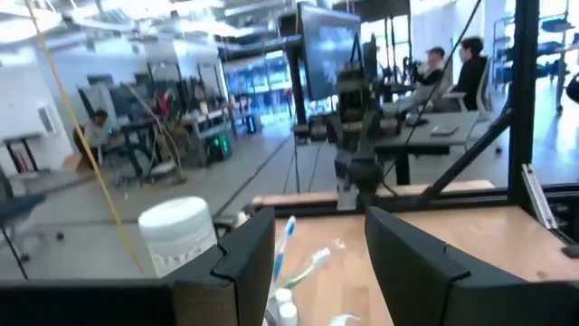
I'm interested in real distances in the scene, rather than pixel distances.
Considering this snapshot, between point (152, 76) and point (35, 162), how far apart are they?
233.7cm

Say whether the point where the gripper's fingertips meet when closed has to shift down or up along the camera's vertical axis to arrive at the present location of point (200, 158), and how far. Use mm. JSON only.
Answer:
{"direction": "up", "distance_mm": 138}

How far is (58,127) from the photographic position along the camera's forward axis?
495.5 cm

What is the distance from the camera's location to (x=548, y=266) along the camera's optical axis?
1.646ft

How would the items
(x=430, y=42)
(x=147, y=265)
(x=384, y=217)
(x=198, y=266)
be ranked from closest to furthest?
1. (x=198, y=266)
2. (x=384, y=217)
3. (x=147, y=265)
4. (x=430, y=42)

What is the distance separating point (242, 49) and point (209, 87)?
94.1 centimetres

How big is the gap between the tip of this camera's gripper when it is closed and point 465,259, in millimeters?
52

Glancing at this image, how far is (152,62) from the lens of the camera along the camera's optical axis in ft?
17.14

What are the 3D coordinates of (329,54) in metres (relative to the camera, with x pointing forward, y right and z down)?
(1.469, 0.190, -0.557)

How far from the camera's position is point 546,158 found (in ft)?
9.78

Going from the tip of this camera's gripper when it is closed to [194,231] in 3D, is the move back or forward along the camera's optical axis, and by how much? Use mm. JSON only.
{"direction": "forward", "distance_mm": 330}

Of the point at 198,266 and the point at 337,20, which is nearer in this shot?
the point at 198,266

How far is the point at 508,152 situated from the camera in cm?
69.8

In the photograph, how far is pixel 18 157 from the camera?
454.5 centimetres

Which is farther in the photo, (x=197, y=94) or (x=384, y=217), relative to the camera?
(x=197, y=94)

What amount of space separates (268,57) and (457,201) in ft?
17.06

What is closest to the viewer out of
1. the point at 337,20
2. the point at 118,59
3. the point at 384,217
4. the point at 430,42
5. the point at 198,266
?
the point at 198,266

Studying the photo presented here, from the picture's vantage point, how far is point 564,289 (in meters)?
0.04

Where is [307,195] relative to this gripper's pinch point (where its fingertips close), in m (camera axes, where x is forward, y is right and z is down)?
(0.872, 0.041, 0.079)

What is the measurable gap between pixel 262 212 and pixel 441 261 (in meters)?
0.06

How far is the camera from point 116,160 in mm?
5043

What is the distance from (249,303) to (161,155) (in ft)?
17.44

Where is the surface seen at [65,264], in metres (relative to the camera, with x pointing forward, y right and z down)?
(2.542, -1.985, 0.868)

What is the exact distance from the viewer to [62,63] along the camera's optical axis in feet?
15.45

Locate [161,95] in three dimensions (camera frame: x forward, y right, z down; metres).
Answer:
(4.930, -2.203, -1.188)

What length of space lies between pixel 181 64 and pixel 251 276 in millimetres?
5915

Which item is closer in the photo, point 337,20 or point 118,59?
point 337,20
